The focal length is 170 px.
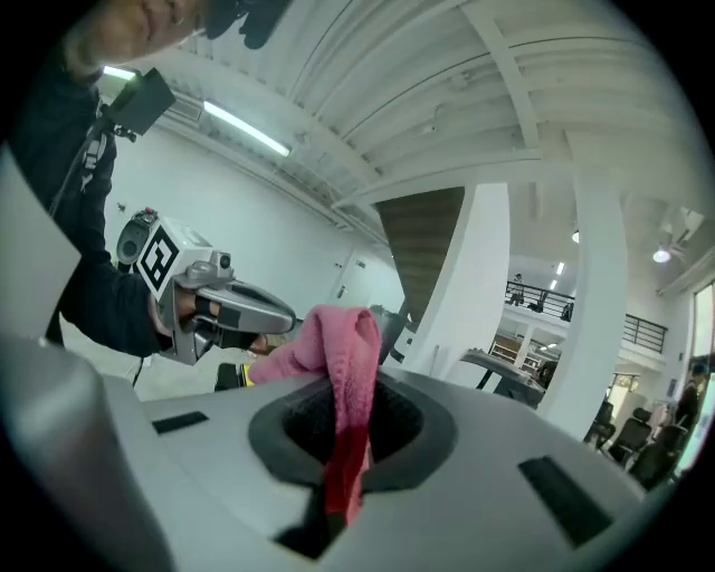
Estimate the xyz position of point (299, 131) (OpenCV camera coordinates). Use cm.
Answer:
(-53.1, -149.8, 130.6)

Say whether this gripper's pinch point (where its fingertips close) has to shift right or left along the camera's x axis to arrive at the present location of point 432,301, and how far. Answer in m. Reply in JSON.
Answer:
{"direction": "right", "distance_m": 0.582}

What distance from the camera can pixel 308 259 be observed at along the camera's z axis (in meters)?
3.39

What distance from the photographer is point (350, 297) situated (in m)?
4.16

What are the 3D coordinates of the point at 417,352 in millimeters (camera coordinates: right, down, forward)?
(447, 494, 1099)

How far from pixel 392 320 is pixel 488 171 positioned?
2.02 meters

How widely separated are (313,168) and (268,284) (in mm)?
2184

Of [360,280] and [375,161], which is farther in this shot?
[360,280]

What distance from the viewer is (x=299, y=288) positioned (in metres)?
3.42

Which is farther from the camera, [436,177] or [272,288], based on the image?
[272,288]

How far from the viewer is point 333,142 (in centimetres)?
156.2

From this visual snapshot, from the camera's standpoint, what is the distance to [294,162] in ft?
7.50

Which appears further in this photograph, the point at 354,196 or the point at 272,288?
the point at 272,288

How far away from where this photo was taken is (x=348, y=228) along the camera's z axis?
3381 millimetres

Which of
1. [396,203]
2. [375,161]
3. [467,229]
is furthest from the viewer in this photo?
[396,203]

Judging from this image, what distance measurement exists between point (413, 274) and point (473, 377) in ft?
6.39

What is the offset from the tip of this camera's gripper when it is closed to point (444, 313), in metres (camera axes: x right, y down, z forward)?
(0.673, 0.176, 1.043)

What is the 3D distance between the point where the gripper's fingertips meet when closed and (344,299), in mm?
4001

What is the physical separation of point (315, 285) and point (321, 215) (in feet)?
4.86

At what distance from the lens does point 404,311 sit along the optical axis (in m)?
3.46

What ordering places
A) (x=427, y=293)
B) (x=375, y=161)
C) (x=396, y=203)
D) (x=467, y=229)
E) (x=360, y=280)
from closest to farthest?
(x=467, y=229) < (x=375, y=161) < (x=396, y=203) < (x=427, y=293) < (x=360, y=280)

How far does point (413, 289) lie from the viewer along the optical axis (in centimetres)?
293.2

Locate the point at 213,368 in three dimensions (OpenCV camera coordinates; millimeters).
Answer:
(-1739, 1072, 1620)

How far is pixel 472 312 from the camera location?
1566mm

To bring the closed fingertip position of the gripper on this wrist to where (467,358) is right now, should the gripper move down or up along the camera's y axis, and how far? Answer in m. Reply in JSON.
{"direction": "down", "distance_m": 0.523}

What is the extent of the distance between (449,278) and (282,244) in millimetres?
2873

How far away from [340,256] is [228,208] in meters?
2.40
